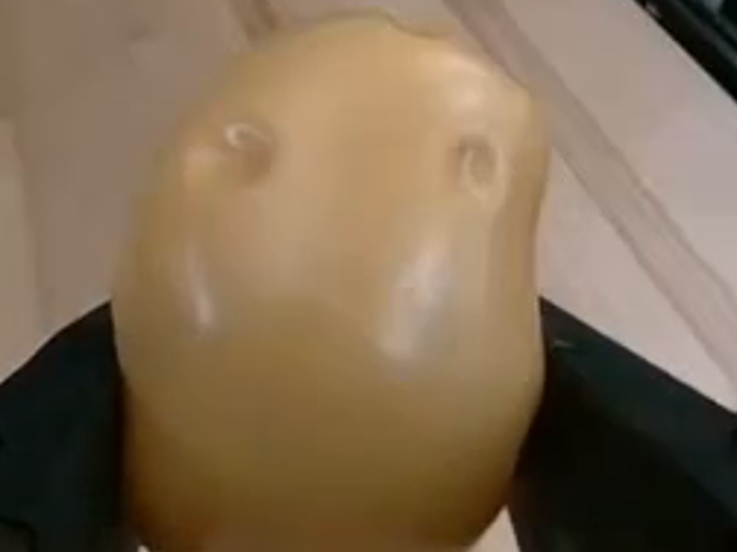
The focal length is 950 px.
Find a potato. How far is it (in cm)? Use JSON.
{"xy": [333, 321], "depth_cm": 6.9}
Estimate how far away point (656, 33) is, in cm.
40.9
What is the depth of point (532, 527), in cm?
8.7
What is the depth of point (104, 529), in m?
0.08
